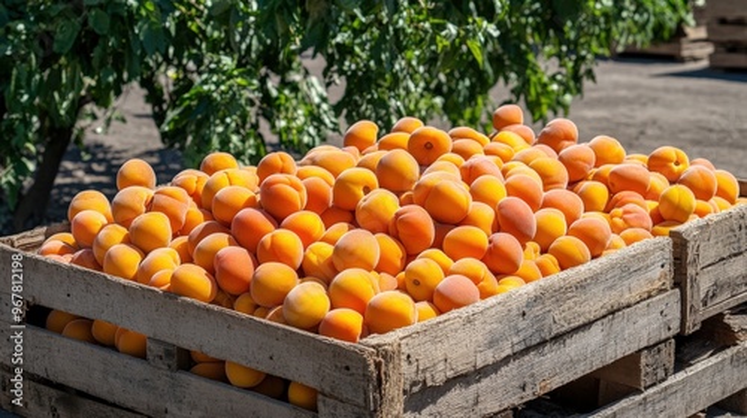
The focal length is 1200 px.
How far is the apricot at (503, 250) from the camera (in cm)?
276.6
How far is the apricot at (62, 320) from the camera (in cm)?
300.8
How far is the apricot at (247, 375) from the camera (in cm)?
259.0
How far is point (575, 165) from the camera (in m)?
3.260
